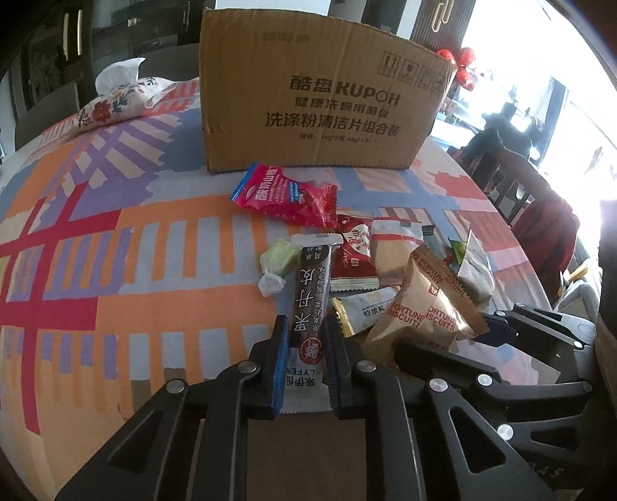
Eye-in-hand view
In the real scene, the spot at pixel 276,399 and the spot at pixel 290,417 are separated by 50 millimeters, point to point.
Relative to the camera, the long dark-brown fruit-leather bar near 310,296 sits at a depth of 125 millimeters.
The spot at pixel 290,417 sits 104 millimeters from the camera.
The estimated depth of the spot at pixel 276,399 from the camera is 68 millimeters.
The distance between the lens and the spot at pixel 154,131 is 241 millimeters.
